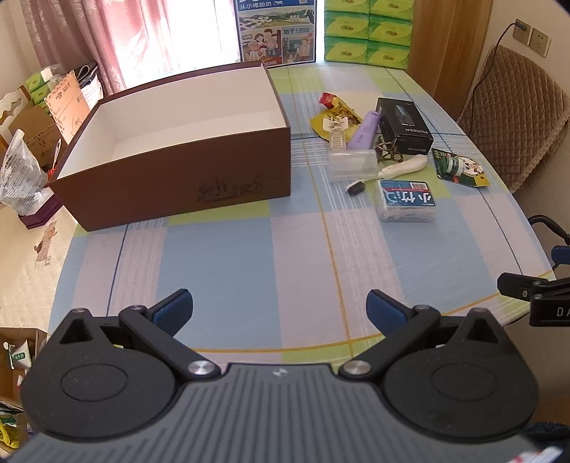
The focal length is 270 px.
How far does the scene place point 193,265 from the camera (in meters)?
0.326

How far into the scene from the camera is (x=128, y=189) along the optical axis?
1.015 feet

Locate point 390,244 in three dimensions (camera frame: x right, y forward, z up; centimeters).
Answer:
(14.4, 33.0, -2.4)

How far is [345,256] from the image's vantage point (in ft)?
1.063

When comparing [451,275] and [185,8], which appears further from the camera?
[185,8]

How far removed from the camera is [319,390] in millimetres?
52

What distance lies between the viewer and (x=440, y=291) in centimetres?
28.4

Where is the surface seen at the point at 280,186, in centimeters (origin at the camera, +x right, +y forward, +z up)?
(-0.2, 35.8, 5.5)

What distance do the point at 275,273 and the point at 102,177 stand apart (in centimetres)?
25.7

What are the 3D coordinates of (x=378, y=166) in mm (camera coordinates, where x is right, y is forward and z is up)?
(164, 423, 103)

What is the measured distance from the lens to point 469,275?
0.959 ft

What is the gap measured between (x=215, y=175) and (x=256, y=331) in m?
0.193

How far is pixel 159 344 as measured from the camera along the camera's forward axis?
0.221 ft

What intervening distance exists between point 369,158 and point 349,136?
10.1 centimetres

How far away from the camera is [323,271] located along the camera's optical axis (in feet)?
1.029

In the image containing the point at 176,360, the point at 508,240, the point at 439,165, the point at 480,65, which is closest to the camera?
the point at 176,360

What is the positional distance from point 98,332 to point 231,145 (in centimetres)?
25.3

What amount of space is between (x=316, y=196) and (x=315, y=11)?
0.566 metres

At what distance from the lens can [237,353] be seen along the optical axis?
0.259 m

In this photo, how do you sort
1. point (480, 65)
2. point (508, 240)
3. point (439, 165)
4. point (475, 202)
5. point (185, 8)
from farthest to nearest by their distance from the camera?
point (185, 8) → point (480, 65) → point (439, 165) → point (475, 202) → point (508, 240)

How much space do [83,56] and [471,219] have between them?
1.911m

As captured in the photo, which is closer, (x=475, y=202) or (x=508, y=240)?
(x=508, y=240)

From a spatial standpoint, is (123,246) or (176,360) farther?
(123,246)
